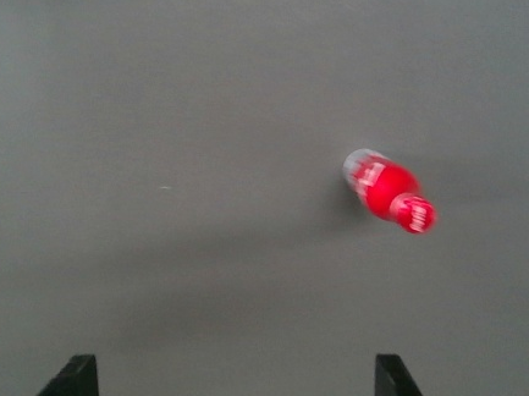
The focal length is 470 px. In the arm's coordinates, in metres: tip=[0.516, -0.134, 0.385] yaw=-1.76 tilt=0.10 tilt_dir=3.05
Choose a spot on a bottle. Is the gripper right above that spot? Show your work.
Bottle: pixel (384, 185)
Spot straight below the gripper: (250, 169)
Error right in the picture ≈ 0.120 m
Error up in the picture ≈ 0.005 m, ignoring height (the point only appears below the landing spot because of the viewpoint)
Picture right, in the arm's axes = (cos(yaw), sin(yaw)) = (cos(-1.76), sin(-1.76)) = (-0.188, -0.982)
Picture up, in the arm's axes = (-sin(yaw), cos(yaw)) = (0.982, -0.188)
Move = error right * picture right + error up * picture up = 0.120 * (-0.188, -0.982) + 0.005 * (0.982, -0.188) = (-0.018, -0.119) m
Target = tip + move = (0.516, -0.134) + (-0.018, -0.119) = (0.498, -0.253) m
Length of the move = sqrt((-0.018)^2 + (-0.119)^2) = 0.120 m
Lined up (within 0.02 m)? 0.120 >= 0.02, so no
